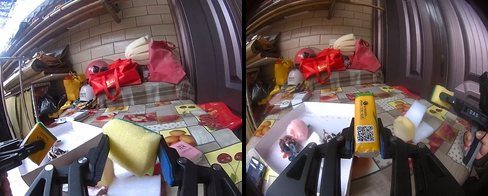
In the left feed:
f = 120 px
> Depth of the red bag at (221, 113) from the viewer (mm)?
The camera is 526 millimeters from the red bag at (221, 113).
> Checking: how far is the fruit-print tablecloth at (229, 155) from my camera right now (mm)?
Maybe 159 millimeters.
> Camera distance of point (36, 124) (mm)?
Approximately 183 millimeters.
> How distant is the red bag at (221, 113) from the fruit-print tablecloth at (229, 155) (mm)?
I'd say 515 millimeters.
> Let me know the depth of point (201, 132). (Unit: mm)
290 millimeters, roughly.
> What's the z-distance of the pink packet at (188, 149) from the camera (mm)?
207 millimeters, roughly.
